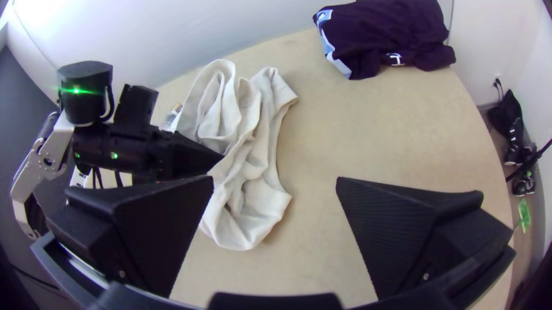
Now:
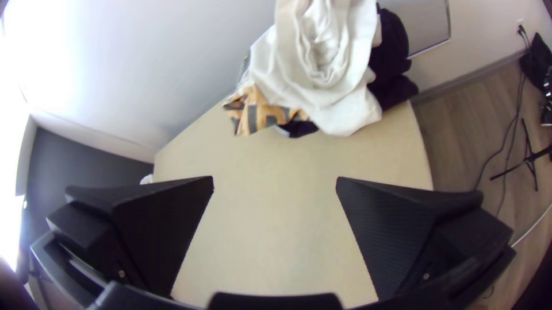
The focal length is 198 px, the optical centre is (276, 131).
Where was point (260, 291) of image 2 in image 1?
[297, 286]
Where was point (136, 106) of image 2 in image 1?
[119, 46]
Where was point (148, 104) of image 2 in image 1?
[134, 48]
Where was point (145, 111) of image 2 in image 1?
[125, 56]
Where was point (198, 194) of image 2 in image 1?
on the gripper
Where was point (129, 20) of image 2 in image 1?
out of view
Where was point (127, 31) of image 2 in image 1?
out of view
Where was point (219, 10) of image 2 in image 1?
out of view
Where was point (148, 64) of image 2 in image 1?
out of view
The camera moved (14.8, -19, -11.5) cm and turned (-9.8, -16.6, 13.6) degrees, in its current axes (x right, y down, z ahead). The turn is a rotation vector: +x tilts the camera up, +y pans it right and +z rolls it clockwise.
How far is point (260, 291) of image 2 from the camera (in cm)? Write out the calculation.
Match in image 1: (297, 286)
Lens distortion: too large to triangulate
Depth ≈ 30.1 cm
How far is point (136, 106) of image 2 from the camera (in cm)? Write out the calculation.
Match in image 1: (119, 46)
Lens distortion: too large to triangulate
Depth ≈ 78.9 cm
